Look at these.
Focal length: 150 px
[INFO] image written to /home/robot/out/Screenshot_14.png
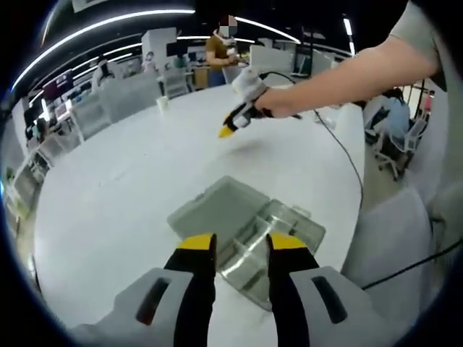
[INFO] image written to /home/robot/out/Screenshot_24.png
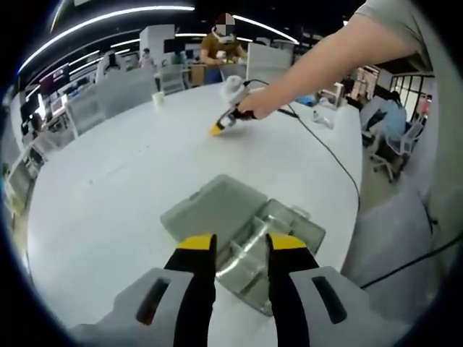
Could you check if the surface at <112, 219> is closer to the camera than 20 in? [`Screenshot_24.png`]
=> Yes
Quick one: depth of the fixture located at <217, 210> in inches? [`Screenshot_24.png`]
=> 10.6
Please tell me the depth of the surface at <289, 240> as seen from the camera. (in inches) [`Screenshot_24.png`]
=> 3.7
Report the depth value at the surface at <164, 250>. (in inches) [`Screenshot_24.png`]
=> 8.5
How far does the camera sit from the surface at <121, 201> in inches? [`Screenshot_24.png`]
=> 10.9
